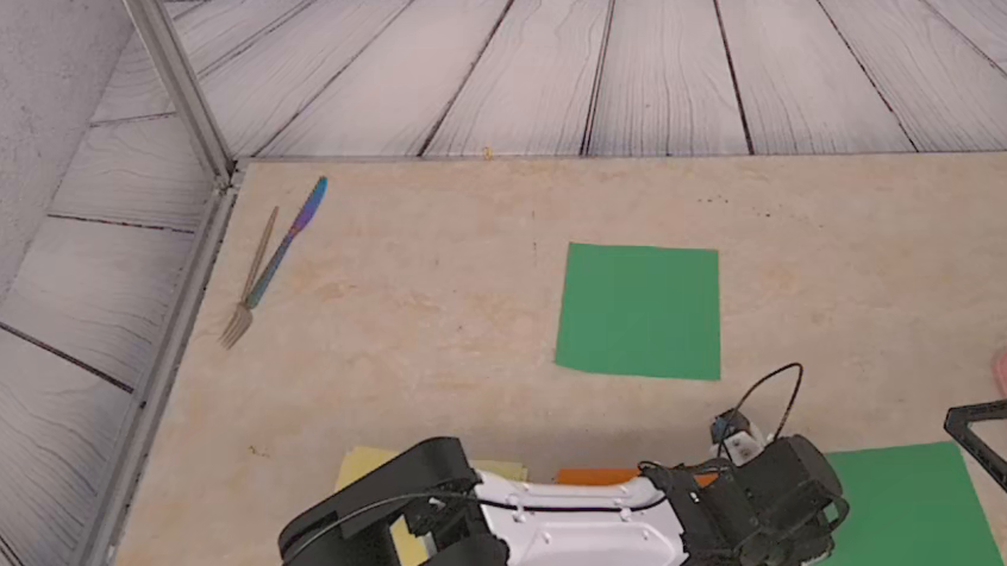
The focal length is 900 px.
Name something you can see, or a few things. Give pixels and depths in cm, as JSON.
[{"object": "blue purple pen", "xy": [316, 195], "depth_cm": 121.0}]
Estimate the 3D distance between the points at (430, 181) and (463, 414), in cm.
36.8
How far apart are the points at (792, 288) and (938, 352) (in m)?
0.18
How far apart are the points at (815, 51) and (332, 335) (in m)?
0.69
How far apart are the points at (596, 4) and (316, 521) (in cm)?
74.4
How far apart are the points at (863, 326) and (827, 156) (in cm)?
29.0
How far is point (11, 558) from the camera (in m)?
0.84
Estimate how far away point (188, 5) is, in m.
1.09
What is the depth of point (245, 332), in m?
1.06
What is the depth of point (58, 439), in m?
0.91
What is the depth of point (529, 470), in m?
0.95
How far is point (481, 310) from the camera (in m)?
1.07
